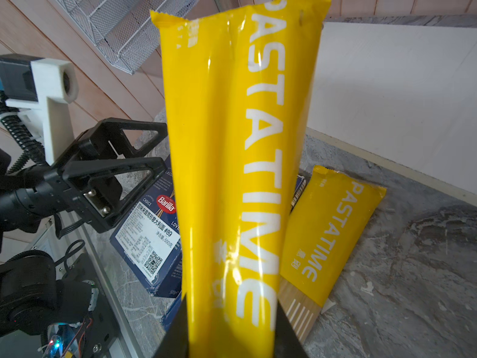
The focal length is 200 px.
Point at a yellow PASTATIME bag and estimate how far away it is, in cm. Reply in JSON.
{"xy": [336, 205], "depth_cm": 25.8}
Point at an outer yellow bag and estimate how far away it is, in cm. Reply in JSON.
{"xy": [239, 57], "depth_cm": 6.3}
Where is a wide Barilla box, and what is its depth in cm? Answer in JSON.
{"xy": [145, 242], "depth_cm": 29.4}
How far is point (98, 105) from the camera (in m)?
0.547
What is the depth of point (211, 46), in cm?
6.5
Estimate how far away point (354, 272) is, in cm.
24.3
